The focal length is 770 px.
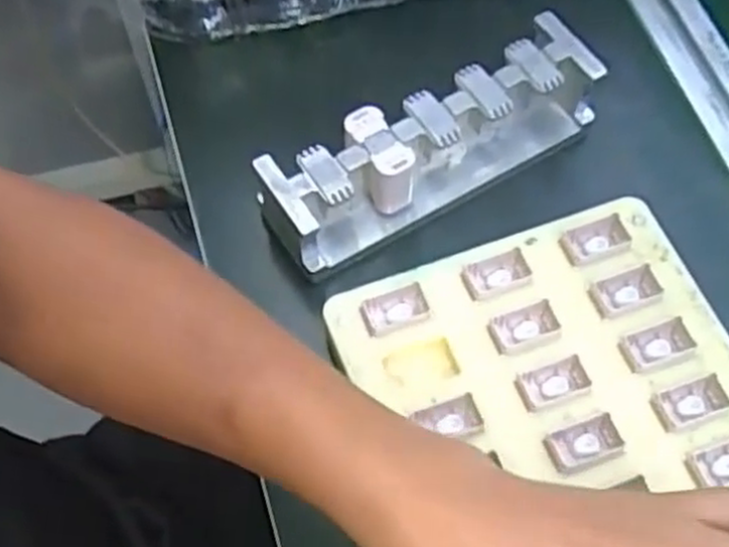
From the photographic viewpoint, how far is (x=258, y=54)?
20.56 inches

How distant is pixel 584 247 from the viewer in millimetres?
409

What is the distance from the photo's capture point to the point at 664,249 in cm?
40.6

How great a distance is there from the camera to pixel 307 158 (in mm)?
412

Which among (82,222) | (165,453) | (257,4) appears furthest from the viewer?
(257,4)

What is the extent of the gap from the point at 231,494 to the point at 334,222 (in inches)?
6.60

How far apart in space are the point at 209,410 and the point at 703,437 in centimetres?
23.0

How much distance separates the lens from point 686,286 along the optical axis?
0.395 m

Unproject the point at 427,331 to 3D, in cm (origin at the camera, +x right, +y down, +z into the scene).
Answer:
(3.1, 3.1, 38.4)

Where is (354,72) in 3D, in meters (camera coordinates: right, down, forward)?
(-0.007, -0.124, 0.528)

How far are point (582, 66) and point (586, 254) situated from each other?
0.108m

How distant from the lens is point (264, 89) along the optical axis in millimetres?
523

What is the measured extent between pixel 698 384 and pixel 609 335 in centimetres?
4.6

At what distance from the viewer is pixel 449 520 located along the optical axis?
0.757 feet

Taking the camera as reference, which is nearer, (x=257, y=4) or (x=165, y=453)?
(x=165, y=453)

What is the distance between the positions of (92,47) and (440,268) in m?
1.519

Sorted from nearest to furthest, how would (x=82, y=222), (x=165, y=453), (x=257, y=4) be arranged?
(x=82, y=222)
(x=165, y=453)
(x=257, y=4)

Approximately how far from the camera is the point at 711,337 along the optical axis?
1.240ft

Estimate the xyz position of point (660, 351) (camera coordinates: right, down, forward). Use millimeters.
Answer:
(142, 40, 376)

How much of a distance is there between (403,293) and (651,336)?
12.2 centimetres

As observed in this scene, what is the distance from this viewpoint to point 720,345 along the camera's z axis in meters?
0.377

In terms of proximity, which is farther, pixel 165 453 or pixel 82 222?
pixel 165 453
